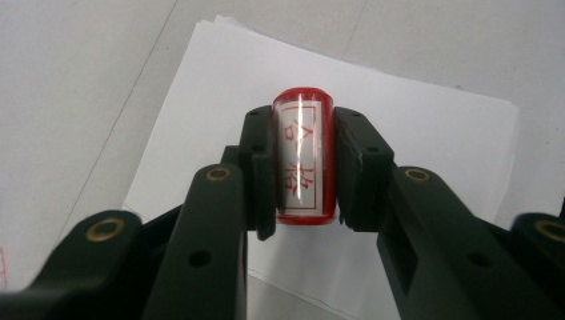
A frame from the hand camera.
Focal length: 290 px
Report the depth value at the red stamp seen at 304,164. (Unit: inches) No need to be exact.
4
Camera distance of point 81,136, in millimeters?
143
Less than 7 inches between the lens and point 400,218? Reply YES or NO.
YES.
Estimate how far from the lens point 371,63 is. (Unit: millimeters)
136
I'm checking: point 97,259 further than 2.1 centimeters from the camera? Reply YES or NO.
YES.
